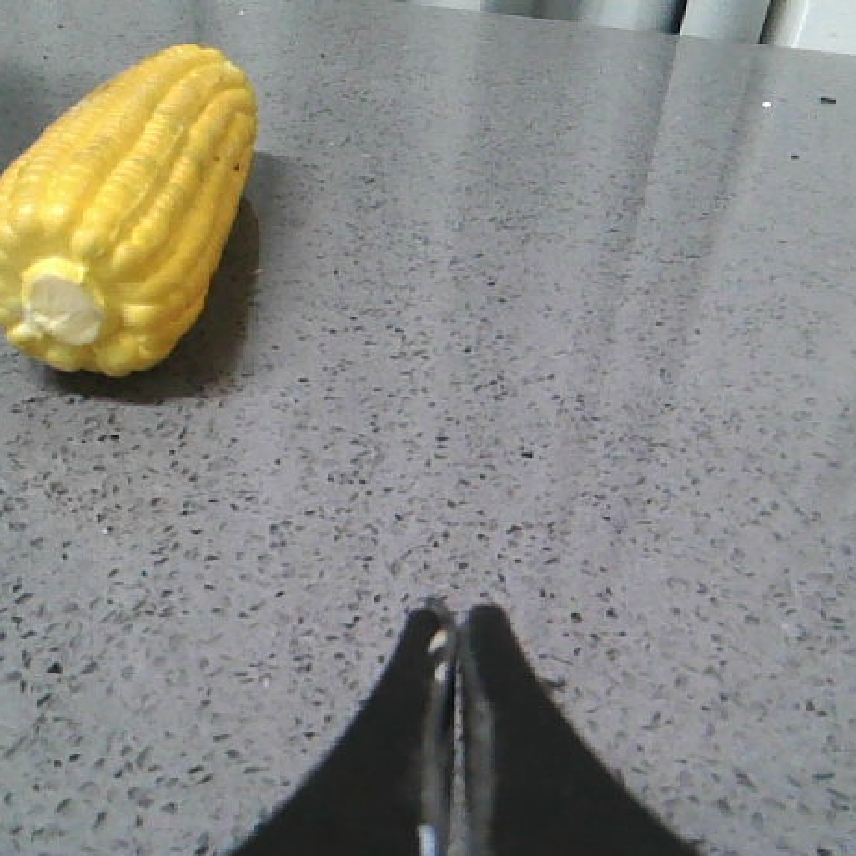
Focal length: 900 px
jaw tips to the corn @ column 119, row 206 forward along the tool axis - 0.102 metres
alignment offset from the gripper's centerline to the corn @ column 119, row 206 - 0.072 metres left, 0.046 metres up
